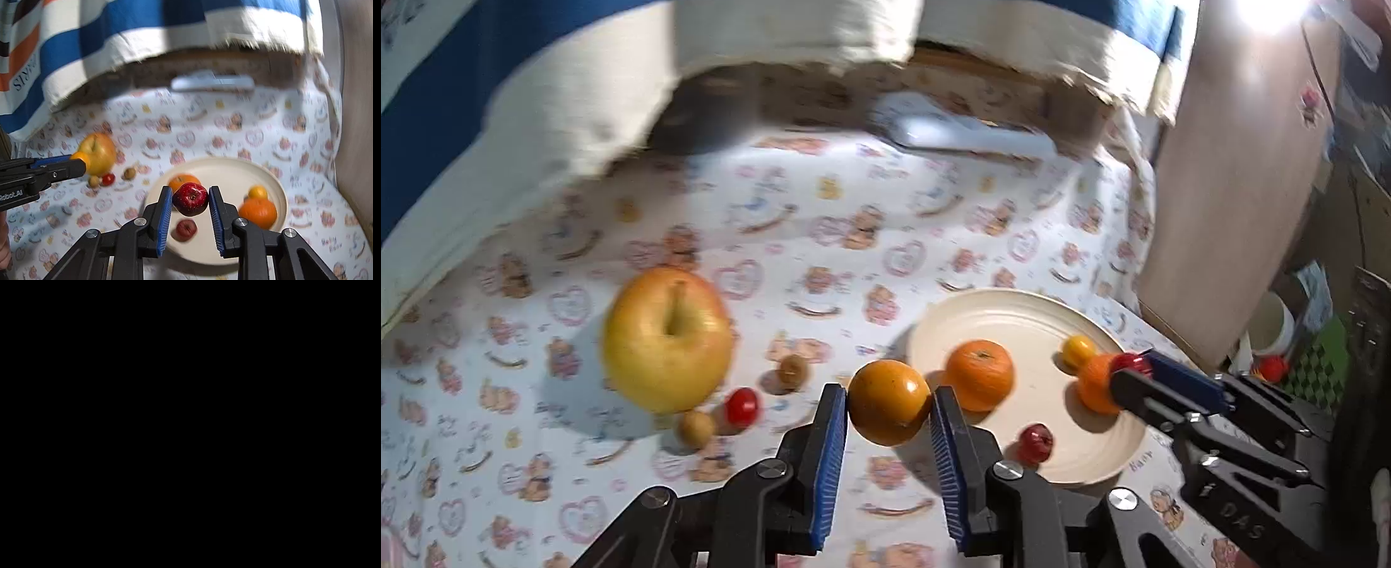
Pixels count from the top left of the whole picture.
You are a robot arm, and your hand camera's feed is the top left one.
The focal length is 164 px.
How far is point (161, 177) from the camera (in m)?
0.255
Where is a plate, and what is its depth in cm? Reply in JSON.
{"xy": [278, 190], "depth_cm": 21.0}
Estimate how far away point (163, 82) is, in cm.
34.2
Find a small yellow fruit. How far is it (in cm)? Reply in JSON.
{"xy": [258, 191], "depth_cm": 20.6}
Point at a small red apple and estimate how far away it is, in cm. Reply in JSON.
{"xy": [190, 199], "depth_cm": 11.4}
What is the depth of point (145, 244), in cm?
6.4
